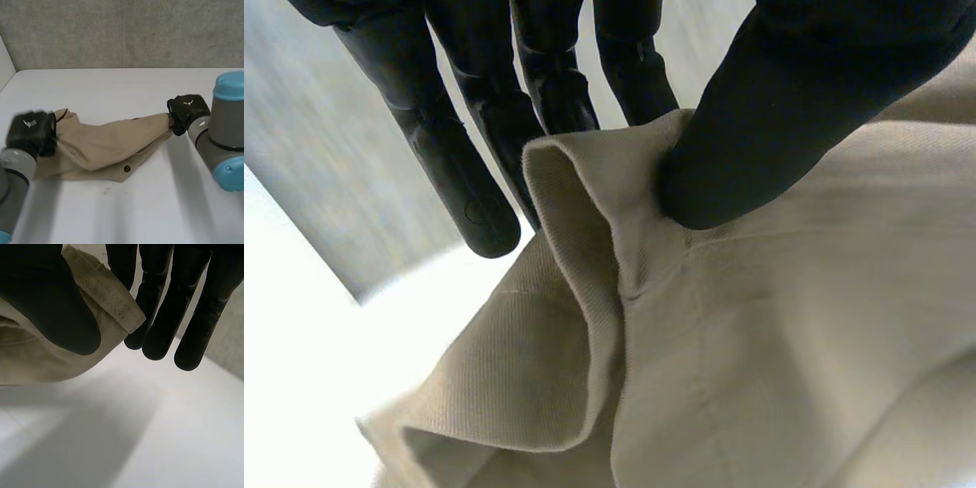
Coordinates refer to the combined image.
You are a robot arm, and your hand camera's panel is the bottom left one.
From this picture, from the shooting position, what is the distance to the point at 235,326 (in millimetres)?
555

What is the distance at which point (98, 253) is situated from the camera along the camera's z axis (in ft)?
2.071

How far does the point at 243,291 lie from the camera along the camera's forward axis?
1.697 feet

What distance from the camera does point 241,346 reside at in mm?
567

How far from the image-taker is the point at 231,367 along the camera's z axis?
23.61 inches

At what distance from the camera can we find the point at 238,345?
0.570m

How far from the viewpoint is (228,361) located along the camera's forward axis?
59.7 cm

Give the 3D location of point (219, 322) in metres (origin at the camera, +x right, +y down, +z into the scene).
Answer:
(0.281, -0.126, 0.569)

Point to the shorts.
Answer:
[110,297]

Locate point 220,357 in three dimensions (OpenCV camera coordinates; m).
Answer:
(0.301, -0.026, 0.602)

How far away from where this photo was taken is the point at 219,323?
22.44 inches
